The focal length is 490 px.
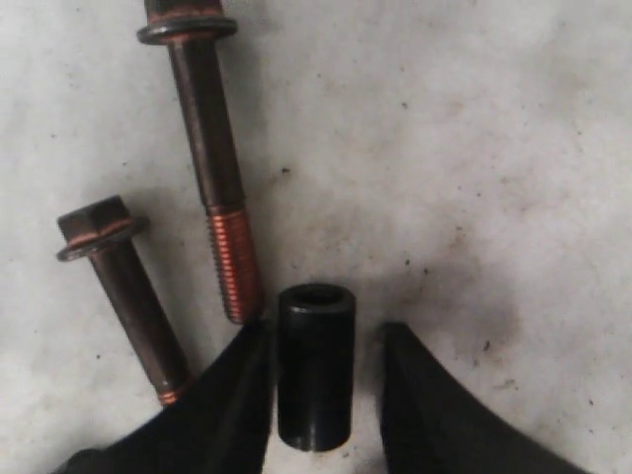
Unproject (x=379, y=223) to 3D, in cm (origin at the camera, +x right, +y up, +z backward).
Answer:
(1.5, -0.2, -11.5)

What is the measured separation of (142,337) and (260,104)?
6.0cm

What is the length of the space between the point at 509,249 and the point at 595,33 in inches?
1.95

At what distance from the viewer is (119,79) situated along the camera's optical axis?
11.3 cm

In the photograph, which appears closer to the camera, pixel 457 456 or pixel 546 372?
pixel 457 456

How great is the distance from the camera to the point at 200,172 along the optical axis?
0.106m

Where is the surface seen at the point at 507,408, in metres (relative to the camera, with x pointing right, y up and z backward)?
(0.047, -0.047, -0.121)

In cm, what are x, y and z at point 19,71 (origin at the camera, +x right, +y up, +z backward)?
(-6.9, 3.4, -11.5)

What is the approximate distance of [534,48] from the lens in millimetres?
106

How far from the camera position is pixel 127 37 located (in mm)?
111

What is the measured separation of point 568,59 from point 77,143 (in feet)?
0.369

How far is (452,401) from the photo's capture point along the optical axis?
0.080 metres

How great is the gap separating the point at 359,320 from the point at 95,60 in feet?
0.285

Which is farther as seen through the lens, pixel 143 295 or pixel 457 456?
pixel 143 295

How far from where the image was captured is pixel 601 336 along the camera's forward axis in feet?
0.380

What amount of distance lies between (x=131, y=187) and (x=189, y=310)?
0.033m

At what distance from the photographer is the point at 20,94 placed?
0.115 meters

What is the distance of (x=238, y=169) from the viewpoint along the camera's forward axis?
0.359 feet

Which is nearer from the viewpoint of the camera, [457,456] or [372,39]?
[457,456]

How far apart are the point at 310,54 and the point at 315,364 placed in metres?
0.068

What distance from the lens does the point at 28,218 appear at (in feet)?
0.396
